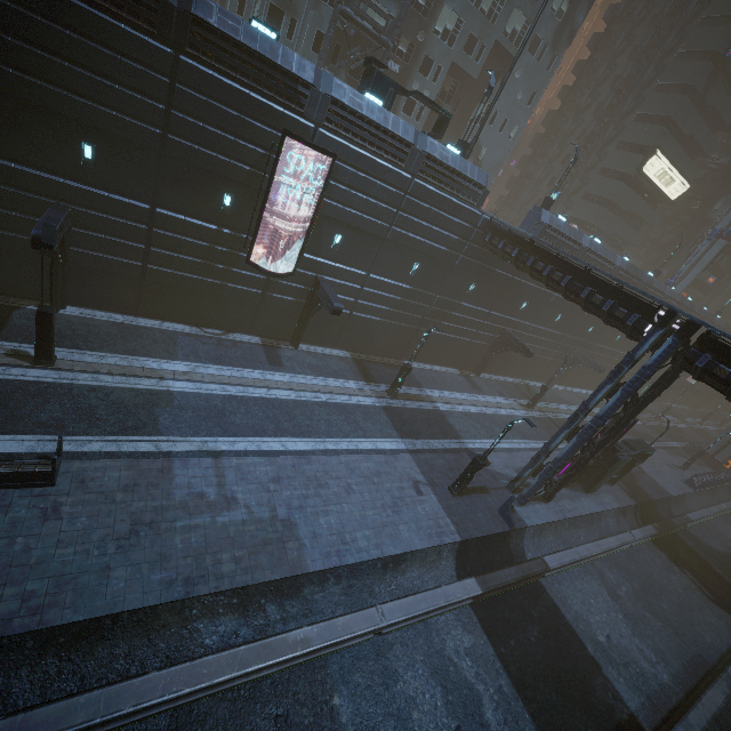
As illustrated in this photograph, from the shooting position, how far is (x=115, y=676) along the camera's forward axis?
9102mm

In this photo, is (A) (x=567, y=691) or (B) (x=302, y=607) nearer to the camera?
(B) (x=302, y=607)

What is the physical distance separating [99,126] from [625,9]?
192ft

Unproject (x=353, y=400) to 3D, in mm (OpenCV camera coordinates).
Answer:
(-714, 2073, 21750)

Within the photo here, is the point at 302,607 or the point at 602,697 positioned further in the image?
the point at 602,697

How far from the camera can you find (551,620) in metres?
16.2

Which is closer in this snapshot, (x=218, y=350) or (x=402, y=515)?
(x=402, y=515)

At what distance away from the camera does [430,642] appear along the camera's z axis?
13.2m

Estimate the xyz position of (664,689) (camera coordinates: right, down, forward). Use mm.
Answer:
(12903, 13988, 15789)

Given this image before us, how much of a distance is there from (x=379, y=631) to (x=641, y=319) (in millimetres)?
16844

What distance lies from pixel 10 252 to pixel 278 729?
2053cm

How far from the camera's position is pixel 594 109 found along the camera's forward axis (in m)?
46.6

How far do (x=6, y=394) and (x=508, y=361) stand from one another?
3496 centimetres

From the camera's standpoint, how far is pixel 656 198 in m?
48.2

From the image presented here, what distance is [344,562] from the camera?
13.1m

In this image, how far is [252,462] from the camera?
14969mm

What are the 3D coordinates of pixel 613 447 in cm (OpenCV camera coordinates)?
(1553, 510, 2284)

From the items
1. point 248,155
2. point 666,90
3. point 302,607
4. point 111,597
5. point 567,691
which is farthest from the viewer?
point 666,90

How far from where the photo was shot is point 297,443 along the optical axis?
16875mm

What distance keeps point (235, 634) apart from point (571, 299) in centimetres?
2099

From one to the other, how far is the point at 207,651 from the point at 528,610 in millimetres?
13311

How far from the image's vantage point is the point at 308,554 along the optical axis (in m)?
12.8

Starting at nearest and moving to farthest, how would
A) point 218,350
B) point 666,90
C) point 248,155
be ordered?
point 248,155 < point 218,350 < point 666,90
